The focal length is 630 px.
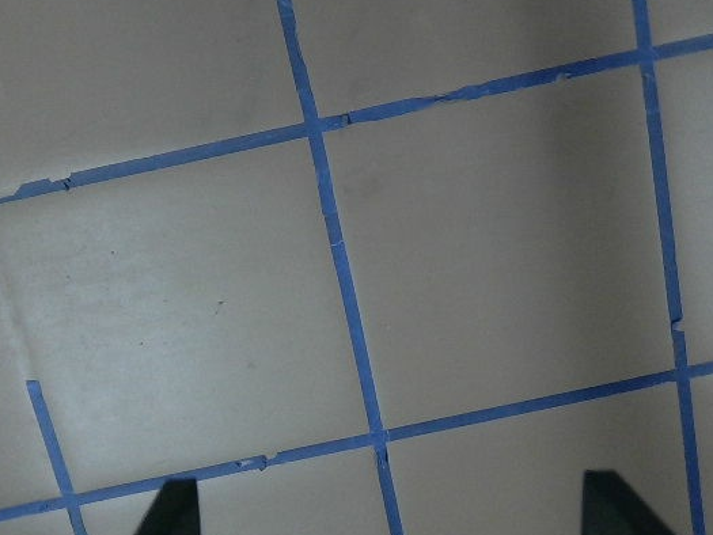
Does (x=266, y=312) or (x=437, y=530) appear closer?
(x=266, y=312)

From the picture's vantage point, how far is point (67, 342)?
46.7 cm

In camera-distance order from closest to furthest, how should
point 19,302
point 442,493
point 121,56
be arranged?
point 121,56
point 19,302
point 442,493

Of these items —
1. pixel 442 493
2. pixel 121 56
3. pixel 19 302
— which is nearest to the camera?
pixel 121 56

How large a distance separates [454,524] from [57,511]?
314 millimetres

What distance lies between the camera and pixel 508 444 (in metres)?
0.498

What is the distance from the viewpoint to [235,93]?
439 mm

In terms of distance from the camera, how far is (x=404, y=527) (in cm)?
50.8

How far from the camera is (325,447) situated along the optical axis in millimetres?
492

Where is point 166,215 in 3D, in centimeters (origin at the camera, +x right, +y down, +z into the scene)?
(-13.7, -3.8, 45.3)

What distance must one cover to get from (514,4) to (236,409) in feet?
1.165

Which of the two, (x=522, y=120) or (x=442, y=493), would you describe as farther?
(x=442, y=493)

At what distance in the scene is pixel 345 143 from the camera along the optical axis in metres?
0.448

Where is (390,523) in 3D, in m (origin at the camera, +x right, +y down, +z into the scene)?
(0.027, 0.205, 0.507)

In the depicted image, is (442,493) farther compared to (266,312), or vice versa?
(442,493)

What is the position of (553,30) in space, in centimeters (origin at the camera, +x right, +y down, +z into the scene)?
(13.6, -16.4, 44.0)

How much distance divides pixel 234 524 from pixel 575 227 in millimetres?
349

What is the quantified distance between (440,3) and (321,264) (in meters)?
0.200

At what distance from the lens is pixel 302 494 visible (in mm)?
499

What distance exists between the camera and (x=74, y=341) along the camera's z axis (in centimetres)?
46.7

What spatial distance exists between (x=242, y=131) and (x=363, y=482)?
28.5 centimetres

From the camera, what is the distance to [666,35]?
0.444 metres

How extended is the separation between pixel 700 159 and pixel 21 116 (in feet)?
1.590
